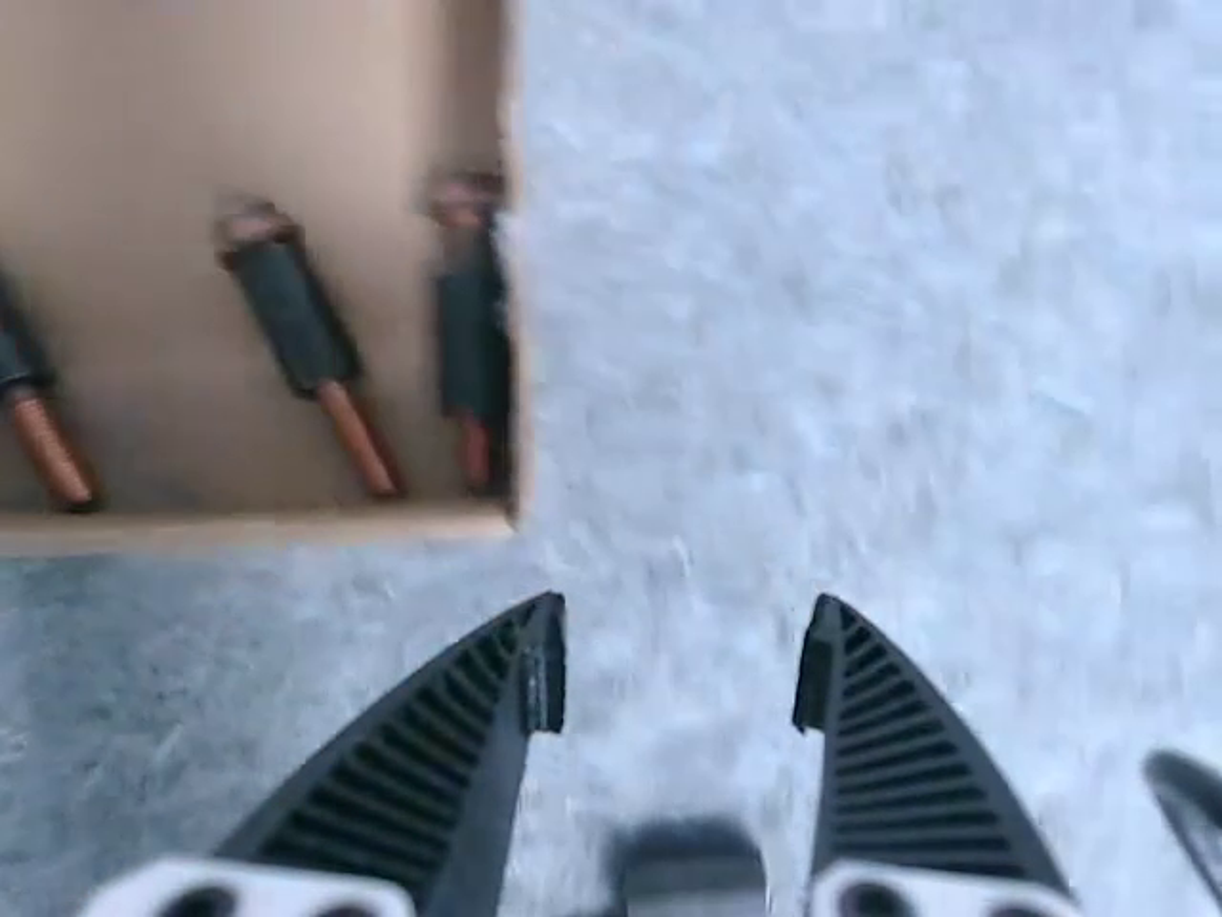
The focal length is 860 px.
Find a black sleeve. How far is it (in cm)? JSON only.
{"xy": [289, 308], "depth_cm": 20.1}
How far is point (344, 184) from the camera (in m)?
0.219
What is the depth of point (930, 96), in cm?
22.1
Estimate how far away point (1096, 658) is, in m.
0.218
